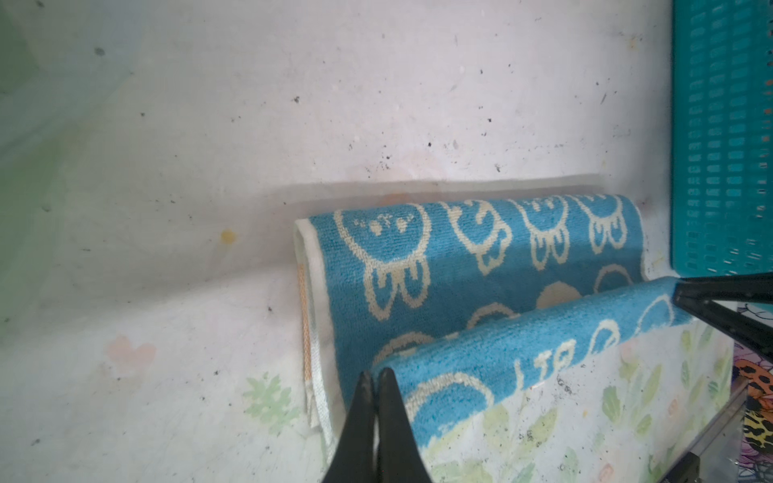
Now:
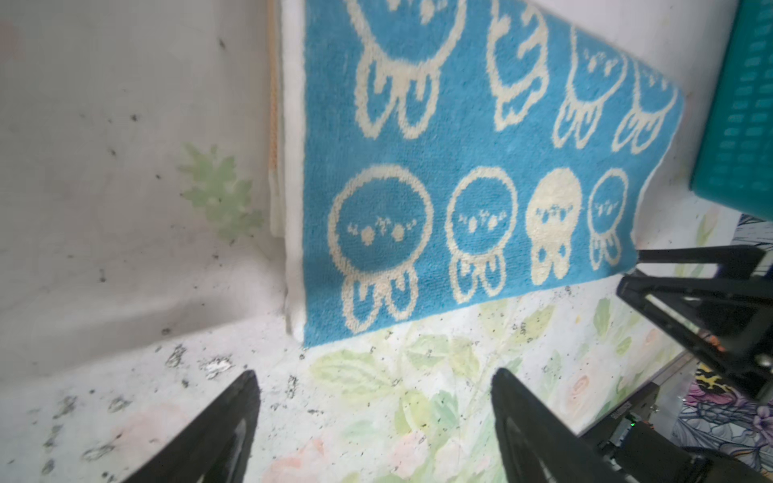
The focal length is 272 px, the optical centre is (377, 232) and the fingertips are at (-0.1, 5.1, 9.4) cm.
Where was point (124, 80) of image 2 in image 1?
[211, 352]
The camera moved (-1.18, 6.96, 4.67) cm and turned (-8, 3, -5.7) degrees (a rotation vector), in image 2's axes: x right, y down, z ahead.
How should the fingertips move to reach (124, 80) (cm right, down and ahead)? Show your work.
In image 1: (211, 352)
Lens distortion: small, but non-square pixels can throw off triangulation
Depth ≈ 8.2 cm
Right of the camera ≈ -7.7 cm
Down from the camera ≈ -4.3 cm
From the fingertips = (right, down, depth) − fingertips = (-7.7, -4.3, 8.2) − (-0.1, 5.1, 9.4) = (-7.6, -9.4, -1.2) cm
Between the fingers? no
